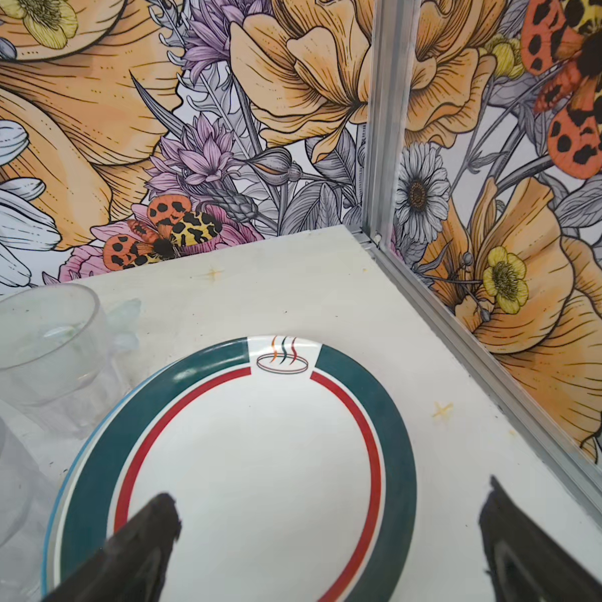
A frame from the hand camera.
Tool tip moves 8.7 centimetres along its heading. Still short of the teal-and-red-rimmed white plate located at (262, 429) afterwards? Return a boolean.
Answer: True
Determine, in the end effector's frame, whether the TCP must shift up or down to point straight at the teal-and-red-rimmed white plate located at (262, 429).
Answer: It's down.
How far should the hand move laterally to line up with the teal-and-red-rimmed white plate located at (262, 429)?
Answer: Best guess: 4.4 centimetres left.
